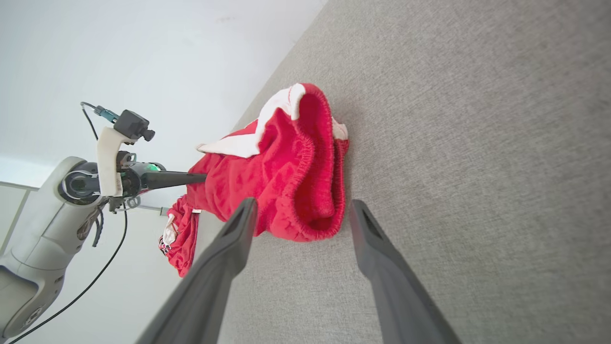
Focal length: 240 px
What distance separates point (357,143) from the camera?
19.2 centimetres from the camera.

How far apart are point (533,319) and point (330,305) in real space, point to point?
Straight line: 13.3 centimetres.

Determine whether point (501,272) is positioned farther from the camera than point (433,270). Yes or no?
No.

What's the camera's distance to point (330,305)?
19.6 centimetres.

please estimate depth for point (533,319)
Roughly 9.6 centimetres from the viewpoint.

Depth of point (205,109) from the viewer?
Its depth is about 73.7 centimetres.

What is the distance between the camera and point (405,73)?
Around 16.7 centimetres.

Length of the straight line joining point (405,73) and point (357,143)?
It comes to 6.0 centimetres.

